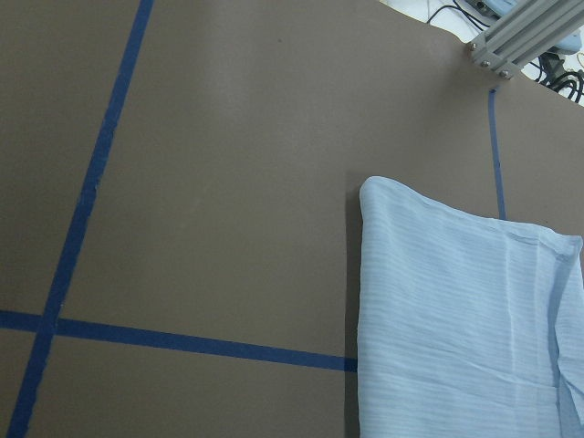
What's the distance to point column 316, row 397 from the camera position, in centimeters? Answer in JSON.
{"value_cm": 30.7}
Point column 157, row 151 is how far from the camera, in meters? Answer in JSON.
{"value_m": 0.316}
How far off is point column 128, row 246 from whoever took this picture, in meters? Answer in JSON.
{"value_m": 0.285}
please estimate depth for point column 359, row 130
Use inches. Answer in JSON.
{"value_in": 16.2}
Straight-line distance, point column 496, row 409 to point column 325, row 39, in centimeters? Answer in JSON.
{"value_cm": 38.3}
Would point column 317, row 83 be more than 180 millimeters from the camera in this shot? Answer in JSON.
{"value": true}
